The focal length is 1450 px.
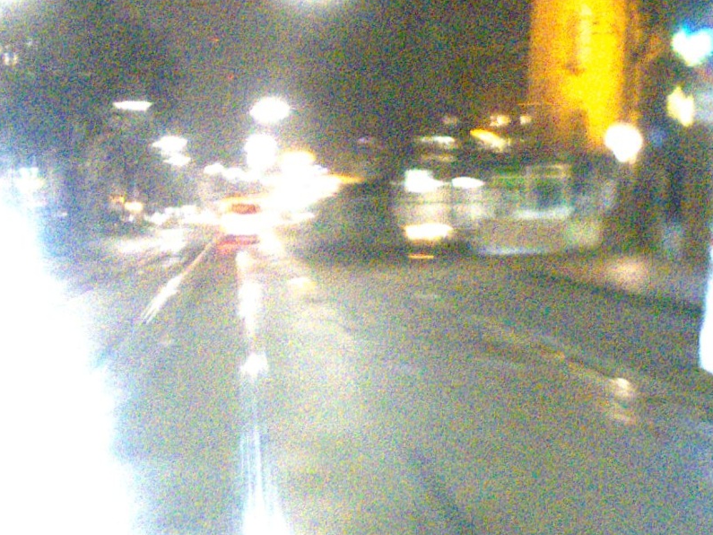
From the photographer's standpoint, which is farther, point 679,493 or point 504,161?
point 504,161

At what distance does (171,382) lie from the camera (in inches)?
490

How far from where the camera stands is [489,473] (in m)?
8.52

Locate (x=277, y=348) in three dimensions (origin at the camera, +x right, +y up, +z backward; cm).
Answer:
(-89, -87, -1642)

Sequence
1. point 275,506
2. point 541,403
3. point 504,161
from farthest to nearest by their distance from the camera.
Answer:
point 504,161
point 541,403
point 275,506

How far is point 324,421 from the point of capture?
1077 centimetres

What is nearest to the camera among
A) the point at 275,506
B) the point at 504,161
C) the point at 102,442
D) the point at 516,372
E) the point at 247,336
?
the point at 275,506

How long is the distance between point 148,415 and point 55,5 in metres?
59.7

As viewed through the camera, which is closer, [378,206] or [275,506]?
[275,506]

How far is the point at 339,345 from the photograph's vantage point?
16.5 metres

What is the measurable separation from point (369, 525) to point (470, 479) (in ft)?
4.32

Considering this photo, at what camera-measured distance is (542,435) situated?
10244 mm

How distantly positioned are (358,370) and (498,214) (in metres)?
34.2

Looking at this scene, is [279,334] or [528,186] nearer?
[279,334]

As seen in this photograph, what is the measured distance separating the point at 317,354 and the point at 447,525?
28.3 feet

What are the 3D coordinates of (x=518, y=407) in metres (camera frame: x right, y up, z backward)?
(1.29, -1.06, -11.67)

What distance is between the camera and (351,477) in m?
8.17

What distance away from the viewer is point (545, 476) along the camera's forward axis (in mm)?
8591

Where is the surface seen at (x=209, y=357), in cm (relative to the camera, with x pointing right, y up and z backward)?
(-155, -90, -1516)

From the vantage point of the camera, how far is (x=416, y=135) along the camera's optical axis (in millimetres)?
66246

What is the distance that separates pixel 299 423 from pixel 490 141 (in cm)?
3692

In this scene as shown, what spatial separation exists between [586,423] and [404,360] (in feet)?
13.8

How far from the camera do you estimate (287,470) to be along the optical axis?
28.5 feet
